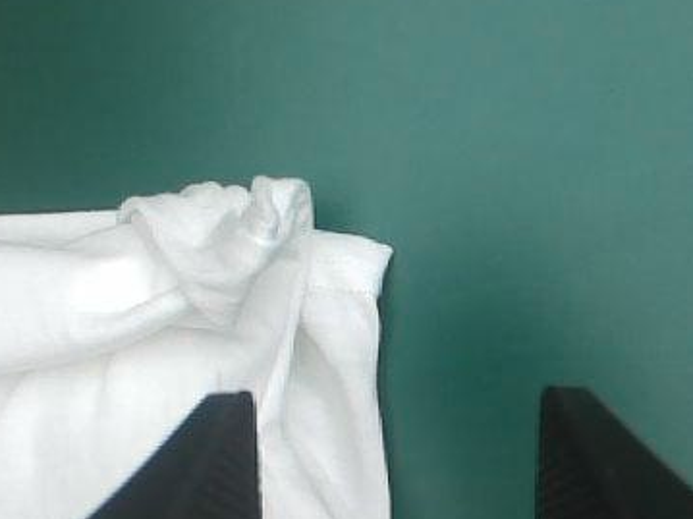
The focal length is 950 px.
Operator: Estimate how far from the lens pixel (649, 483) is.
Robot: 9.3 cm
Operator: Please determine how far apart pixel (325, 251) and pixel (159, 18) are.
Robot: 8.7 cm
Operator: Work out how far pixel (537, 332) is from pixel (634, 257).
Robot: 3.3 cm
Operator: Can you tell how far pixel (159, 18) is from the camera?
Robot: 28.0 cm
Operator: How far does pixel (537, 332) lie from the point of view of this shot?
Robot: 26.2 cm
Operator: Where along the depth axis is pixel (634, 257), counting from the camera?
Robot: 25.9 cm
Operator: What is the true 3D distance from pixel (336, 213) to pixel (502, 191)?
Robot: 4.7 cm
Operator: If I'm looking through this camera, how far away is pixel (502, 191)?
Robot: 26.5 cm
